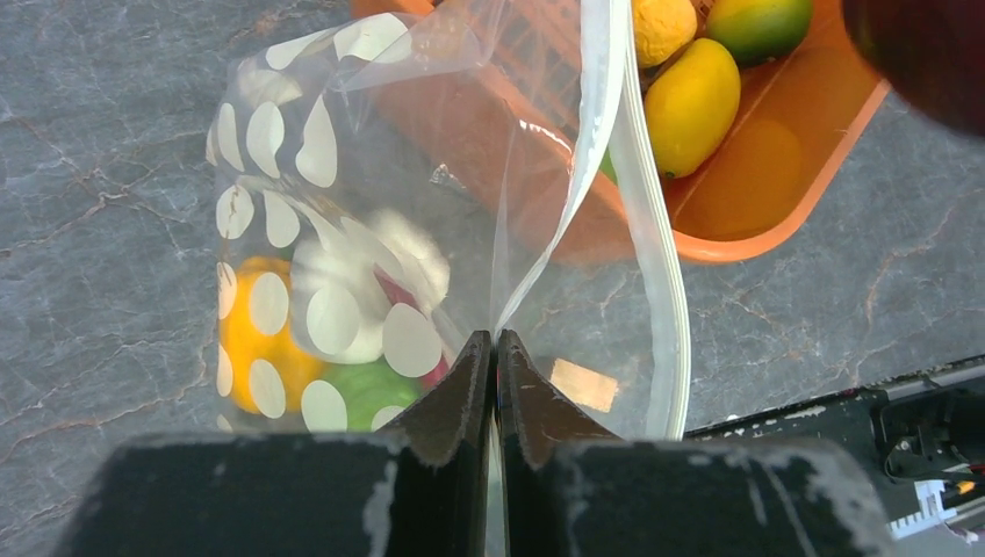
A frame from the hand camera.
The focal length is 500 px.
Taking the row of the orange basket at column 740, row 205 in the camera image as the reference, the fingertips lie below it.
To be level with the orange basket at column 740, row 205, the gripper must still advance 0.128 metres.
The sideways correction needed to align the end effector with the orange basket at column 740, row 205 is 0.137 metres right.
